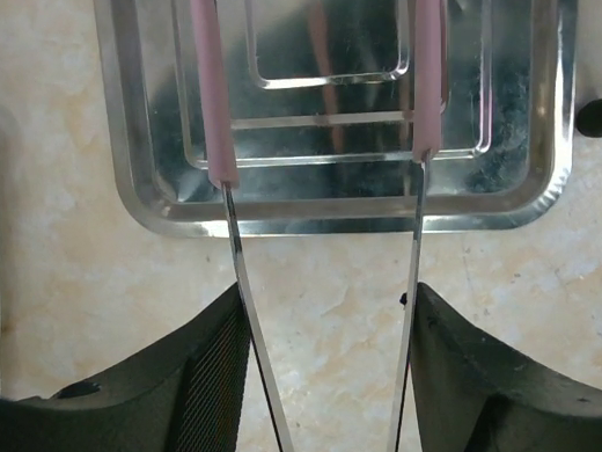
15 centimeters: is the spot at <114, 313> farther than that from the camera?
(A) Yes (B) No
A
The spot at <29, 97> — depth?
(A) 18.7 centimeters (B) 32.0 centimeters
B
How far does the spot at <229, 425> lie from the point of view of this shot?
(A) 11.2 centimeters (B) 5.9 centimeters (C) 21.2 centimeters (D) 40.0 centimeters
A
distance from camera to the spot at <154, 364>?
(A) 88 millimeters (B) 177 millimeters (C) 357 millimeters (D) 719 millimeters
A
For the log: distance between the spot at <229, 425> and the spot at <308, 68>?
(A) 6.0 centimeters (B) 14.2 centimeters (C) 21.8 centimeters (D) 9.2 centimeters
C
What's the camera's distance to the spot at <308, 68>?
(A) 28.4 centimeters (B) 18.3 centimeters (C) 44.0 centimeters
A
